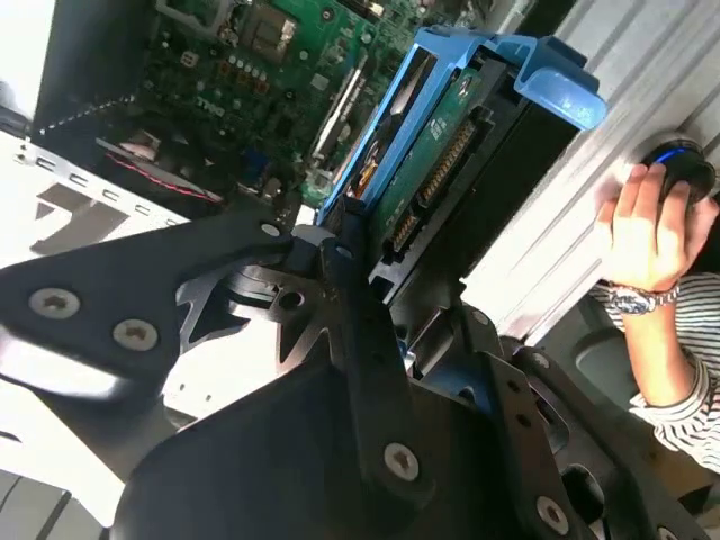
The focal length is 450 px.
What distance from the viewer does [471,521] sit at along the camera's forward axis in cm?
6.6

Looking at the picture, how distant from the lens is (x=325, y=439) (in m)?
0.070

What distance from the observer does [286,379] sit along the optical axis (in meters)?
0.078

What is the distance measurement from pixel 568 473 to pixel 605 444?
0.033ft

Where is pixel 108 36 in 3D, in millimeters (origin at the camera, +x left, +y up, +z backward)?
(179, 166, -317)

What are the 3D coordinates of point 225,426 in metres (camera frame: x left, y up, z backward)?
(0.019, -0.023, -0.065)

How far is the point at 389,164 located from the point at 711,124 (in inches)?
18.02

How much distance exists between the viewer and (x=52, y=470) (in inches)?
2.65

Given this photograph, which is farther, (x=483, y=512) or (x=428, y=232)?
(x=428, y=232)

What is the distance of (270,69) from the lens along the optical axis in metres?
0.402

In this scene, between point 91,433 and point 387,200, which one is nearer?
point 91,433

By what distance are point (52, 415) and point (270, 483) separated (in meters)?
0.032

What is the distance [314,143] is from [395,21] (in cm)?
12.9

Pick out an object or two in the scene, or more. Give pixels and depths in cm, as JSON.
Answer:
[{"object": "disk", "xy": [450, 159], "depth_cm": 11.5}]

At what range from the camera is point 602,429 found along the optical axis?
0.098 meters

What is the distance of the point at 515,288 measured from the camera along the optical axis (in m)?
0.540

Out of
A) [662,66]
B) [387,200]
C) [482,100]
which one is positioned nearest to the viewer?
[482,100]

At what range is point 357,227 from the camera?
0.141m
